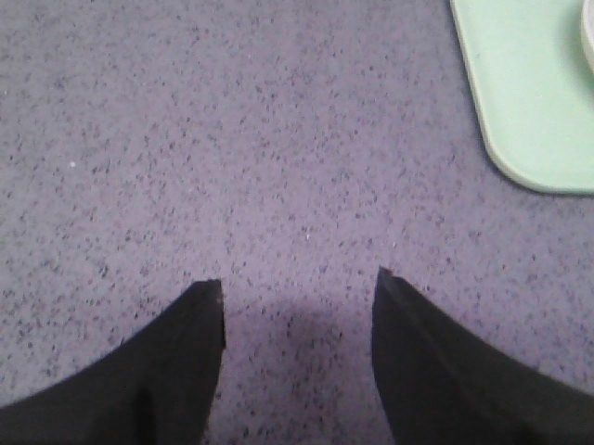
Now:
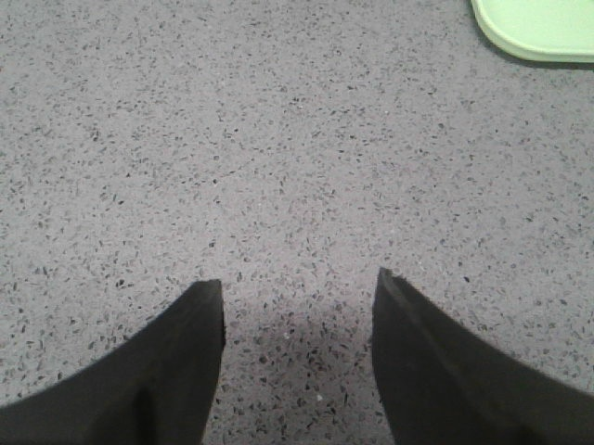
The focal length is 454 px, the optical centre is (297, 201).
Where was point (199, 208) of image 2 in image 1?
hidden
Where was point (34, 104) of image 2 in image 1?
[43, 236]
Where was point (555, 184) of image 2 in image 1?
[561, 332]
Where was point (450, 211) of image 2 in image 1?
hidden
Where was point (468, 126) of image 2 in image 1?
[475, 264]
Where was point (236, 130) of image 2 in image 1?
[244, 266]
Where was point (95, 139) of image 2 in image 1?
[102, 278]
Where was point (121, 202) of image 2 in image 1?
hidden
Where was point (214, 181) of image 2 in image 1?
hidden
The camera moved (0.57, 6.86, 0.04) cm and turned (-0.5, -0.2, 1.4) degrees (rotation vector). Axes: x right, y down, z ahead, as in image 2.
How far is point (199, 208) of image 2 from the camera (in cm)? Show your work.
Match in image 1: hidden, so can't triangulate
Depth ≈ 21.0 cm
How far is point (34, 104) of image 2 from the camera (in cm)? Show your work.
Match in image 1: (43, 236)
Lens distortion: small
Without the rotation = (43, 236) rotated by (0.5, 0.2, -1.4) degrees = (46, 238)
Shift in y = 238 - 104 = 134 px
Pixels from centre = 238 - 201 = 37 px
Depth = (focal length × move down - pixels from centre × move ahead) / shift = (454 × 6.86 - 37 × 0.04) / 134 = (3114.44 - 1.48) / 134 = 3112.96 / 134 = 23.2 cm
